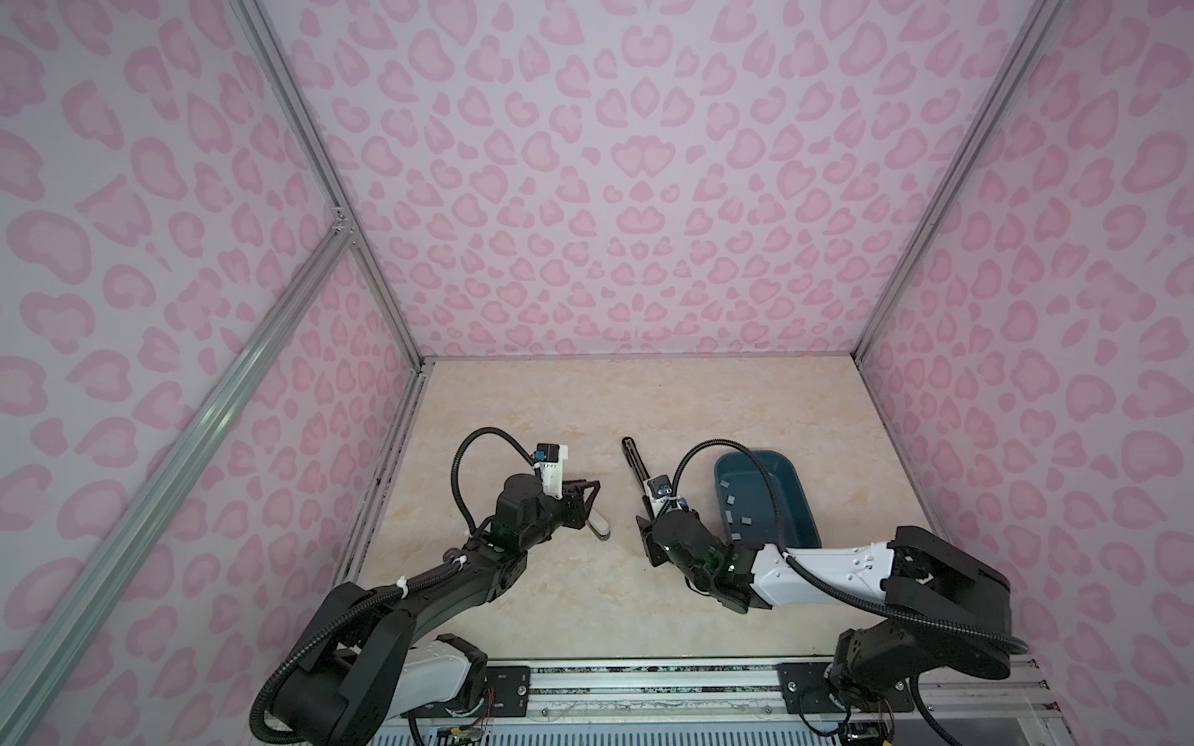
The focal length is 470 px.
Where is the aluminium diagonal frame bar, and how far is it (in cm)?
(157, 496), 54.3 cm
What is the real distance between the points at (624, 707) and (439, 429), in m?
0.69
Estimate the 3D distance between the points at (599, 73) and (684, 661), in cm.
100.7
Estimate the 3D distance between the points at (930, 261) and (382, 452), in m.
1.31
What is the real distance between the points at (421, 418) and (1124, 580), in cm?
128.0
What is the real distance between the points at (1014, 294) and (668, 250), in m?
0.64
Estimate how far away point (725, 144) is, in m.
0.87
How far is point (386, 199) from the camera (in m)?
0.94
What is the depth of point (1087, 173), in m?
0.68
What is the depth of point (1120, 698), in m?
0.65
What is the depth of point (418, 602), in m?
0.49
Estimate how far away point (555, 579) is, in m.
0.87
